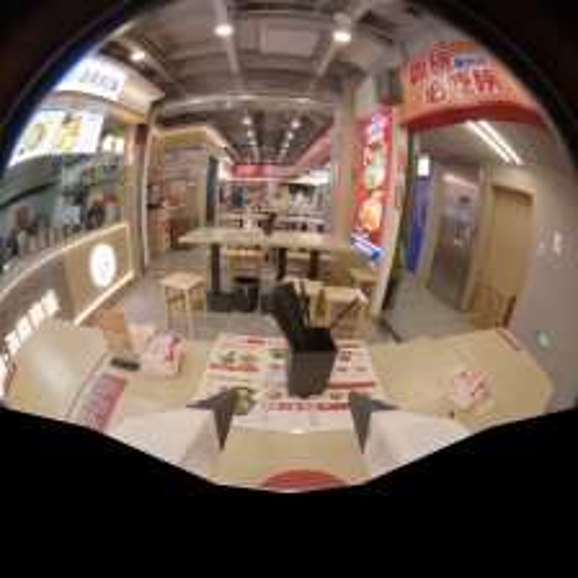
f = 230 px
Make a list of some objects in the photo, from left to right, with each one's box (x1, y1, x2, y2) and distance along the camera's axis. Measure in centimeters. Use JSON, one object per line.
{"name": "wooden stool", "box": [160, 274, 209, 335], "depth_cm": 170.4}
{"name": "wooden dining table", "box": [178, 227, 361, 312], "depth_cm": 198.3}
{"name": "paper menu placemat", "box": [194, 335, 384, 431], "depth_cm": 51.5}
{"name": "black trash bin", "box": [232, 276, 261, 312], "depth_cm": 209.8}
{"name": "wooden stool", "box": [232, 250, 263, 279], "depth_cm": 262.0}
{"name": "wooden stool", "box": [274, 276, 323, 333], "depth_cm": 175.1}
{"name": "wooden stool", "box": [317, 253, 335, 284], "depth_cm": 265.8}
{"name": "wooden stool", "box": [323, 286, 369, 338], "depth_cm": 169.3}
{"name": "wooden stool", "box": [348, 268, 377, 310], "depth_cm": 211.4}
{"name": "red illuminated menu board", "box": [351, 108, 392, 261], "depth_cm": 181.0}
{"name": "metal elevator door", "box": [428, 165, 480, 310], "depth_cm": 280.7}

